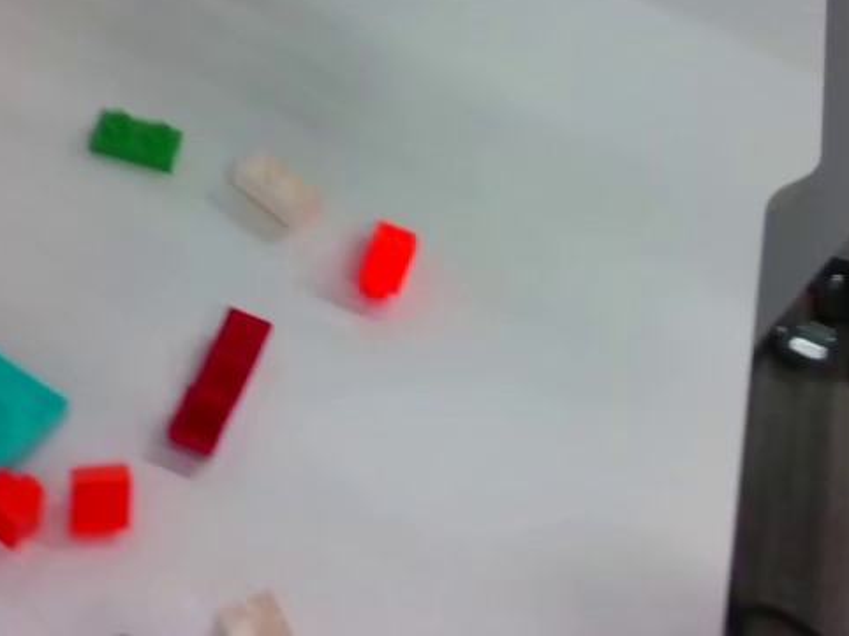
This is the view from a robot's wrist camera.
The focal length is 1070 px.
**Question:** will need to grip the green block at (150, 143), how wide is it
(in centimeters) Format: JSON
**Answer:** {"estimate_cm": 1.6}

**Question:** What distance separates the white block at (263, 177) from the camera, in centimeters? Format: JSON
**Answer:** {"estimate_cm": 40.9}

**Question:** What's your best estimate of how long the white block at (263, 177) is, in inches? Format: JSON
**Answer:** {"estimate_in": 1.4}

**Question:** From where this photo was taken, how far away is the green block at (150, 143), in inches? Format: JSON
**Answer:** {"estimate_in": 15.6}

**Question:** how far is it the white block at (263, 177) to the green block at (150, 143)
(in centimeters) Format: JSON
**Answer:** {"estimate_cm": 4.4}

